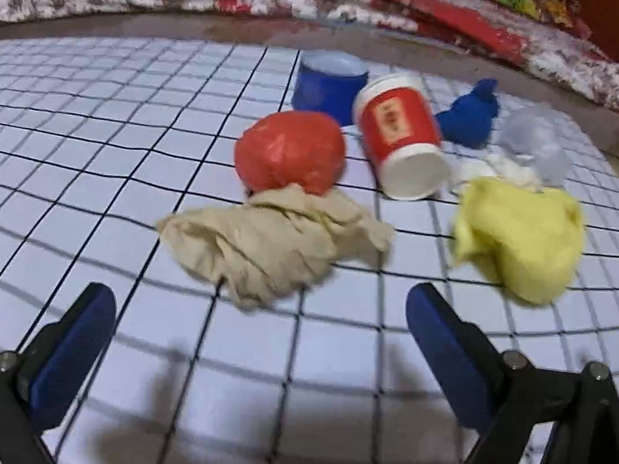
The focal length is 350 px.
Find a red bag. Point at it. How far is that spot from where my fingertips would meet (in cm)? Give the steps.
Where the fingertips would meet: pixel (257, 275), depth: about 13.1 cm
Red bag: pixel (292, 152), depth: about 20.1 cm
Forward = object depth - fingertip depth = 20.1 - 13.1 = 7.0 cm
Right of the fingertips: about 2.0 cm
Down from the fingertips: about -5.3 cm
Straight-line distance = sqrt(forward^2 + right^2 + down^2) = sqrt(7.0^2 + 2.0^2 + (-5.3)^2) = 9.0 cm
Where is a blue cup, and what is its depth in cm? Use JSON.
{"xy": [326, 85], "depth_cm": 30.9}
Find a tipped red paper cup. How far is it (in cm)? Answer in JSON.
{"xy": [401, 143], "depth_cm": 22.5}
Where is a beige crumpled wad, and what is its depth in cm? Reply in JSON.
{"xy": [269, 241], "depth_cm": 17.1}
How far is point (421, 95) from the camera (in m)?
0.249
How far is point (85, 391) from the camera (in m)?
0.132
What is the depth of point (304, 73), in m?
0.319
